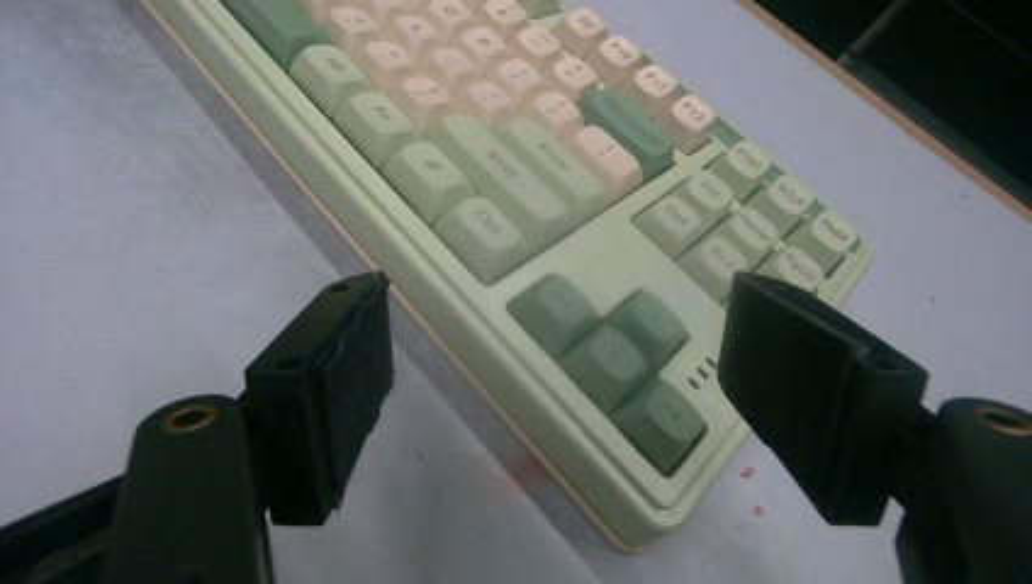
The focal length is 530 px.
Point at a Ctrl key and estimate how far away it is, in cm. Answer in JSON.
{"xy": [475, 227], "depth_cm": 14.1}
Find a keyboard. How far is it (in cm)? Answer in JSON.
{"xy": [531, 176], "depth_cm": 15.8}
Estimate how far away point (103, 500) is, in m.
0.059
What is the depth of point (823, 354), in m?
0.076
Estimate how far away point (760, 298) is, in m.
0.090
